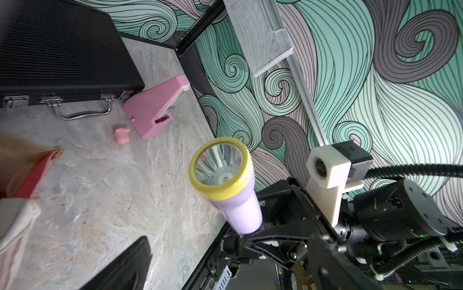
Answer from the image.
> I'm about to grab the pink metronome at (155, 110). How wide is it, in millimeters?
roughly 109 millimeters
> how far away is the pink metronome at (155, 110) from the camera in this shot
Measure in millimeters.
roughly 428 millimeters
